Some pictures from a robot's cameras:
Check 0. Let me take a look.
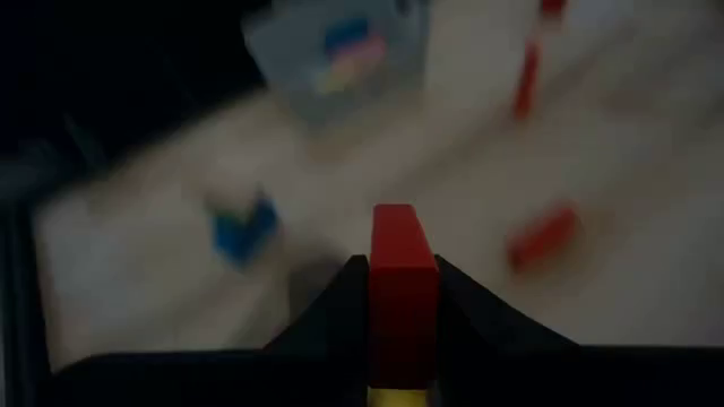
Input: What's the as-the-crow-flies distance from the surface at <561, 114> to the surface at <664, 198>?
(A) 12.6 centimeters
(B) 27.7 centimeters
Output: A
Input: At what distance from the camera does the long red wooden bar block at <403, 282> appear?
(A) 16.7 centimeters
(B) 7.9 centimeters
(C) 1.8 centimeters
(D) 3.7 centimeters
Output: B
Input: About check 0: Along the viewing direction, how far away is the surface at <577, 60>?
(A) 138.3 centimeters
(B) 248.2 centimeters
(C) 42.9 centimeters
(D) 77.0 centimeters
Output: C
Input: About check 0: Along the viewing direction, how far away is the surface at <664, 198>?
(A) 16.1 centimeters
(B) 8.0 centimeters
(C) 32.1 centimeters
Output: C
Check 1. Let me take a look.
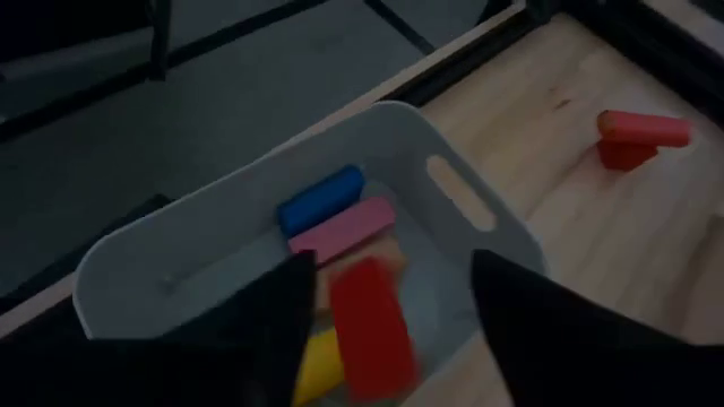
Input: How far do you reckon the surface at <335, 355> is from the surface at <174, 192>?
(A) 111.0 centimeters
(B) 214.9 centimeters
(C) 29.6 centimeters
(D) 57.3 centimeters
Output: A
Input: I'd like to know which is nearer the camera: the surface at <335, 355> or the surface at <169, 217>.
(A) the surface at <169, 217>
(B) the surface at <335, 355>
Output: A
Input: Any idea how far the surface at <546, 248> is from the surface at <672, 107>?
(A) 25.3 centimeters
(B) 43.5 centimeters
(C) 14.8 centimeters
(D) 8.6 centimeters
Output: A
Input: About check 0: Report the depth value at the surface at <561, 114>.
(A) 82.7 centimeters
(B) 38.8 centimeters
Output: B
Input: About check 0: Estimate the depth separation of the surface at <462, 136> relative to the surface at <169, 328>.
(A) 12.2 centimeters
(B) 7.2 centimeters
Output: B
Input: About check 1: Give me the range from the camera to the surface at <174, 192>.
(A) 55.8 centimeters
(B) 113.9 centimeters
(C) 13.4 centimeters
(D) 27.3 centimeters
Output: B
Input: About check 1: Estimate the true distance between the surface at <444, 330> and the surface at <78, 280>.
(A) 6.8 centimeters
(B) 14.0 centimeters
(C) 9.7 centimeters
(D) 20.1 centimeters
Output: D
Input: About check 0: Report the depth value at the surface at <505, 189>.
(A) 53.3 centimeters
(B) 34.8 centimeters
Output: B
